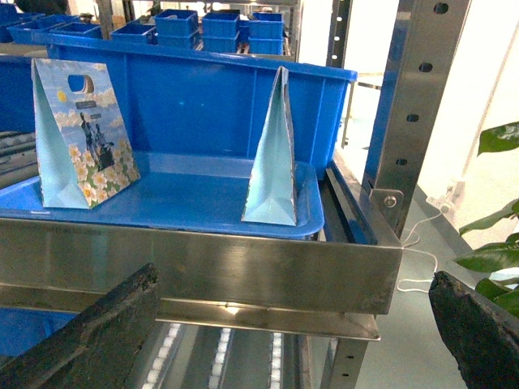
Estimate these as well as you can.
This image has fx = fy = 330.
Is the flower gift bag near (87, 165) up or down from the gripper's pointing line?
down
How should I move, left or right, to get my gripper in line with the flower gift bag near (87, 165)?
left
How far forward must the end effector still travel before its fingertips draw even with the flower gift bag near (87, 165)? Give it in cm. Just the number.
25.7
